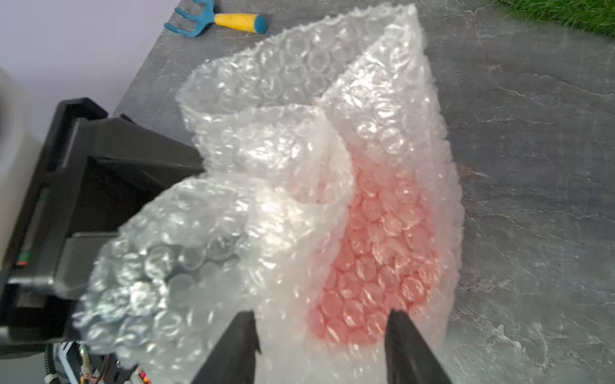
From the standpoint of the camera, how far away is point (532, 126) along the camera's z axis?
0.294 m

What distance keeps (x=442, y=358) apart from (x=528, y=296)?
80 mm

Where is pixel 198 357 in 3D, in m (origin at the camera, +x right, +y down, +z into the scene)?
(-0.035, 0.049, 0.123)

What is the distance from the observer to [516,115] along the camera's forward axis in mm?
302

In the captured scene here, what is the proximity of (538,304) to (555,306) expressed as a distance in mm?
11

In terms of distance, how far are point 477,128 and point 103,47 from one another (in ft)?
2.053

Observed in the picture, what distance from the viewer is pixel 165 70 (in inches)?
22.57

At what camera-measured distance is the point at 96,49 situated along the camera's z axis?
59.7 cm

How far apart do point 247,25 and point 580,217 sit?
432mm

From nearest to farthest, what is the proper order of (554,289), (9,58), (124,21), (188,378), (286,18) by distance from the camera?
1. (188,378)
2. (554,289)
3. (286,18)
4. (9,58)
5. (124,21)

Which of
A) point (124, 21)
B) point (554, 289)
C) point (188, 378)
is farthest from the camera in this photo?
point (124, 21)

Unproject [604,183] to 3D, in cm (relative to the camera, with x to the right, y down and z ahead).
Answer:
(22.9, -0.7, 26.4)

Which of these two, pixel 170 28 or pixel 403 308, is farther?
pixel 170 28

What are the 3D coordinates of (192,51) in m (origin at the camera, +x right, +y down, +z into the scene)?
(-0.187, -0.217, 0.550)

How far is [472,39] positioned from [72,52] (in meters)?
0.624

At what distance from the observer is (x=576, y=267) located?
10.39 inches

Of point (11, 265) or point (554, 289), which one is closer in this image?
point (11, 265)

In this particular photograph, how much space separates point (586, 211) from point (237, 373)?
0.295m

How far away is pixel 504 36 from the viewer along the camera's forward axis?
32.0 cm

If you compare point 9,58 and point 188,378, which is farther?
point 9,58

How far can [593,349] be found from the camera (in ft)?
0.827

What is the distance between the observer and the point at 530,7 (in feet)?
0.998

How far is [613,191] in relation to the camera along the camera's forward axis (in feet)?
0.856
